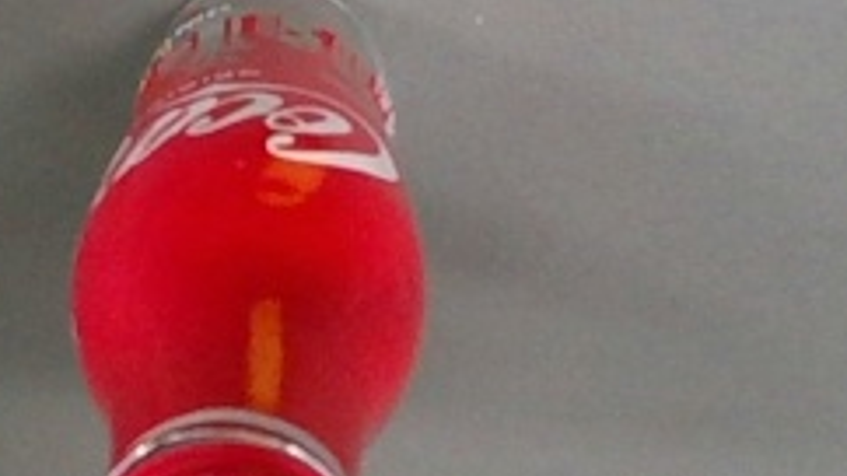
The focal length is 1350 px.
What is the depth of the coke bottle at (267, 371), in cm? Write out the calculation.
Actual size ≈ 4.2 cm
Endpoints: (85, 371), (411, 371)
Size in pixels = 411 − 85 = 326 px
Distance from the camera = focal length × actual size / size in pixels = 1350 × 4.2 / 326 = 17.4 cm
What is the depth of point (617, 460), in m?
0.318
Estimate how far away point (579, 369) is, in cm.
31.1
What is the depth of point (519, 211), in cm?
30.1
